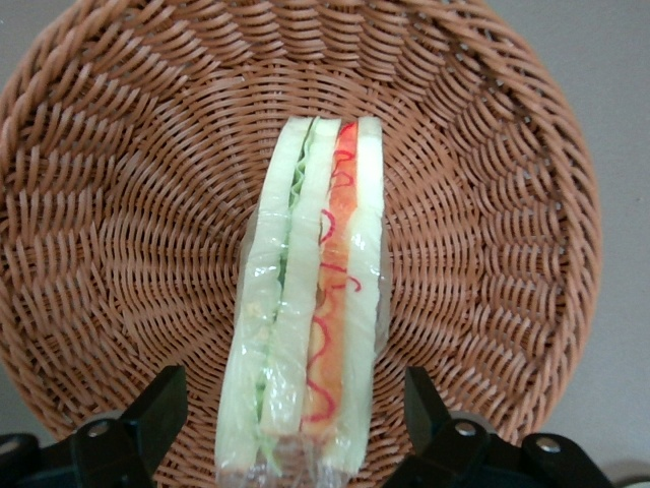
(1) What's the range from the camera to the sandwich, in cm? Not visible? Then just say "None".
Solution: It's roughly 14 cm from the lens.
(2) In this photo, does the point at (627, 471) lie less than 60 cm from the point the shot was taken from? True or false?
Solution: True.
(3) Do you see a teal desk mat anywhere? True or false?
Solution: False.
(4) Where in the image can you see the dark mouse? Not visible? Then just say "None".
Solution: None
